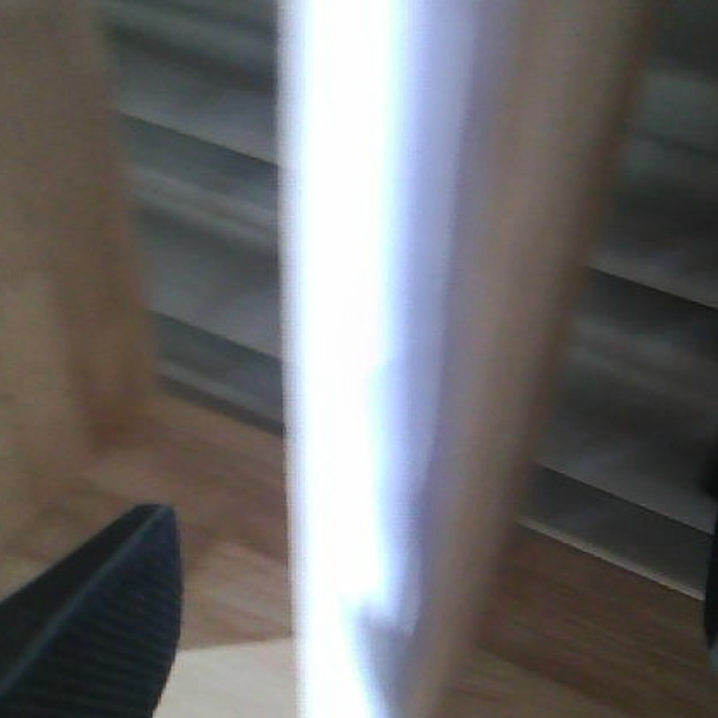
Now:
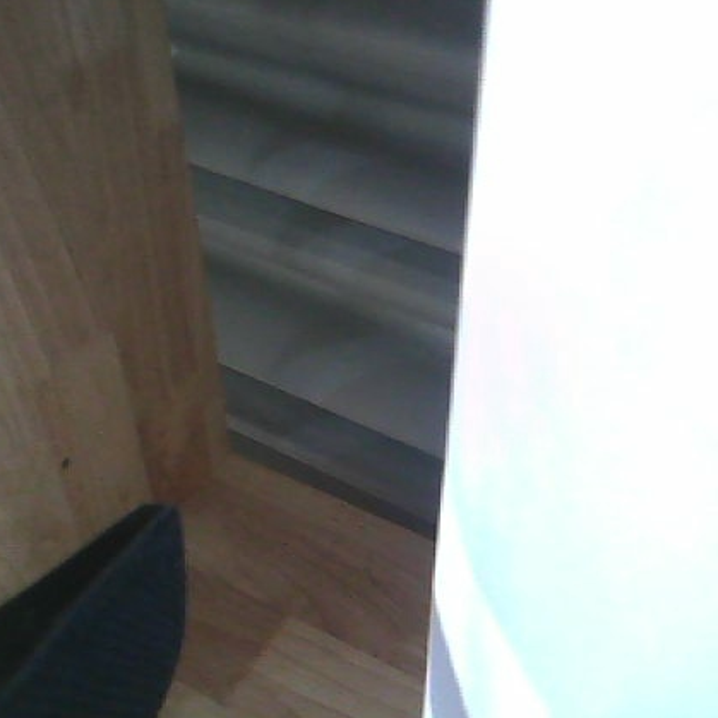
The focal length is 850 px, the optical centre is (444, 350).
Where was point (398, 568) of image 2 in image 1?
hidden
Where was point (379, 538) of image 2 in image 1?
hidden
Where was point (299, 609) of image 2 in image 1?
[230, 532]
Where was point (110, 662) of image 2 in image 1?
on the gripper
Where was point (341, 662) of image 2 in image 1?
[270, 578]
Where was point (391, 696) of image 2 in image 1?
hidden
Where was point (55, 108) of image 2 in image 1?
out of view
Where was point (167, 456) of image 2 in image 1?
[100, 394]
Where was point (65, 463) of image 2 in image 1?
[1, 397]
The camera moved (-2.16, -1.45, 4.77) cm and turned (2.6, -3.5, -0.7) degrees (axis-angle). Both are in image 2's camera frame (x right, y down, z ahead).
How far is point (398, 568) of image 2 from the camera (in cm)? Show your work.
Match in image 1: hidden, so can't triangulate
Depth ≈ 61.4 cm
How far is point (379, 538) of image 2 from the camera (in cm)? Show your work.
Match in image 1: hidden, so can't triangulate
Depth ≈ 63.1 cm
